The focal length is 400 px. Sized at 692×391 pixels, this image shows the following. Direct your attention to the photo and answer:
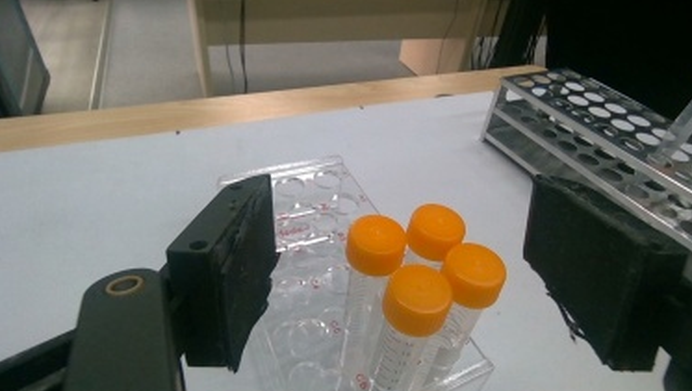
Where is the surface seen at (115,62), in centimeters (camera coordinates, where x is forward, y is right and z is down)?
(206.8, -116.3, -67.6)

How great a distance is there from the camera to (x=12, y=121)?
1.371 ft

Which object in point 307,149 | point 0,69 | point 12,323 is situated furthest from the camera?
point 0,69

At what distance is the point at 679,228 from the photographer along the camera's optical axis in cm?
27.5

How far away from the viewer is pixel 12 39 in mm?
1377

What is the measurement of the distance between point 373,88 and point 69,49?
2.24m

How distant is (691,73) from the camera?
3.179ft

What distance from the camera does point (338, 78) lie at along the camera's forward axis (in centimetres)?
210.7

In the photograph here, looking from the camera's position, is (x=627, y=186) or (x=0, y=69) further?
(x=0, y=69)

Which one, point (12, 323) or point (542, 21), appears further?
point (542, 21)

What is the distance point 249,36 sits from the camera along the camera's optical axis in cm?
147.7

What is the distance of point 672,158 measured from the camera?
0.966ft

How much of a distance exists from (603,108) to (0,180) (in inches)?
19.98

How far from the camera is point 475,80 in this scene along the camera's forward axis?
1.989ft

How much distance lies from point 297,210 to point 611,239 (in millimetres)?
168

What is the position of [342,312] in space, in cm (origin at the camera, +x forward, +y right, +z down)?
(17.6, -0.2, 5.1)

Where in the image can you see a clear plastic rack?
(310, 204)

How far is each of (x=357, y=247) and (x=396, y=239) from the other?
0.01m
